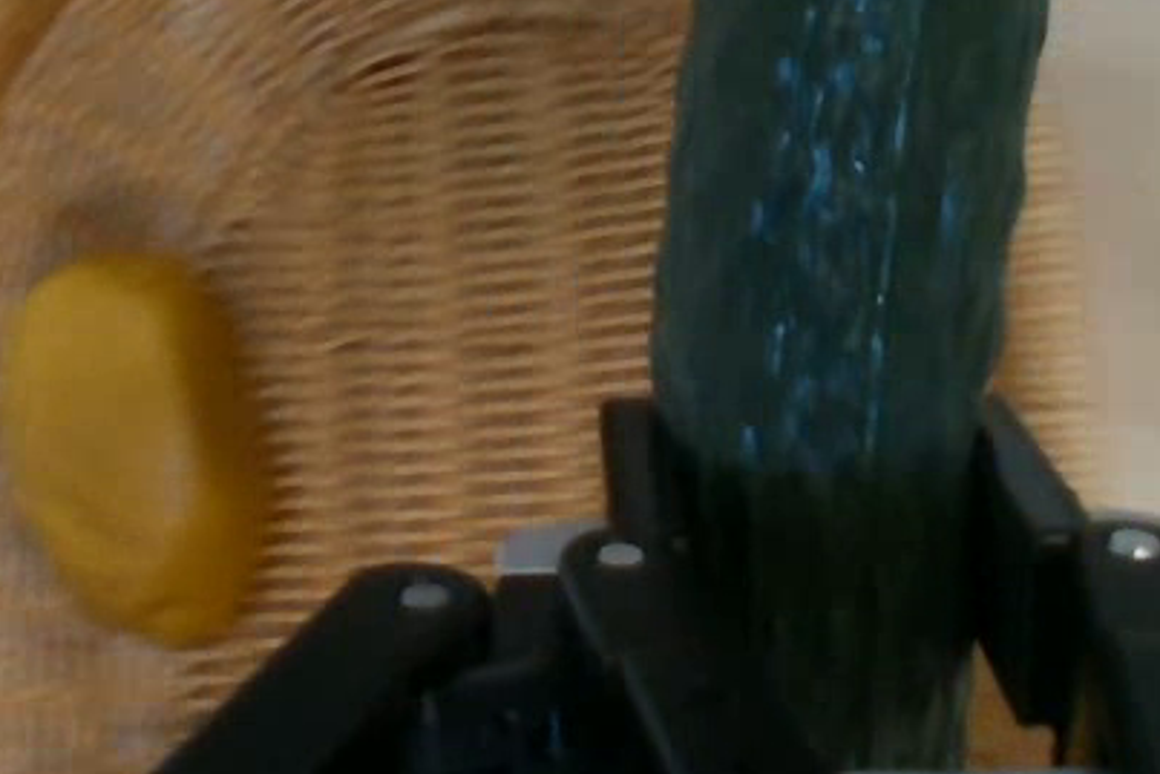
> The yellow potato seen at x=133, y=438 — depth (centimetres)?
37.8
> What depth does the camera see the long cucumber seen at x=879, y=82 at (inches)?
5.9
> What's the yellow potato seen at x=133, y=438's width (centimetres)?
5.6
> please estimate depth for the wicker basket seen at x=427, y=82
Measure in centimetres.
42.1
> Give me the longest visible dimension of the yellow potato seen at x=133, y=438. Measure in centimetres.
9.0
